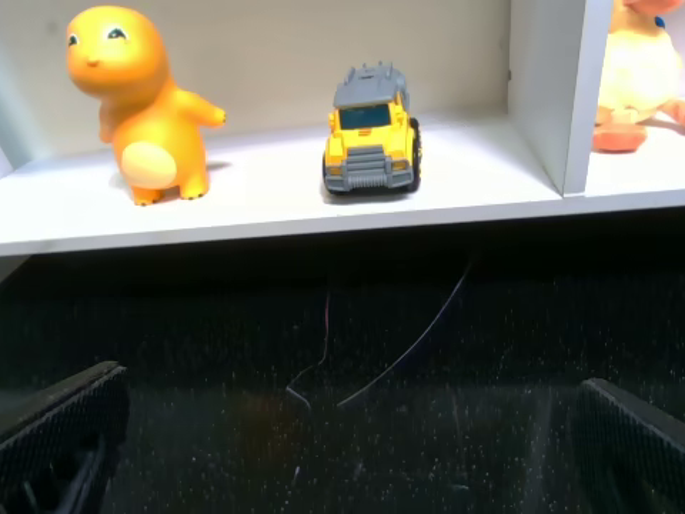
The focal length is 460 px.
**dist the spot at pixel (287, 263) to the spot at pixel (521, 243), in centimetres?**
approx. 20.7 cm

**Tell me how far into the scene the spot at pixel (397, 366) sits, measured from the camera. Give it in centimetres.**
approx. 30.6 cm

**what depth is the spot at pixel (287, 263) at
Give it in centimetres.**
approx. 42.6 cm

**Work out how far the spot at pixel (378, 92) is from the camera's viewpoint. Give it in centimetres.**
approx. 28.9 cm

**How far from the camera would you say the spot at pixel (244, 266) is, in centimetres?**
approx. 43.4 cm

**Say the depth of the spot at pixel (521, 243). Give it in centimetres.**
approx. 40.4 cm

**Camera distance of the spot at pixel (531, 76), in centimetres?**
approx. 32.8 cm

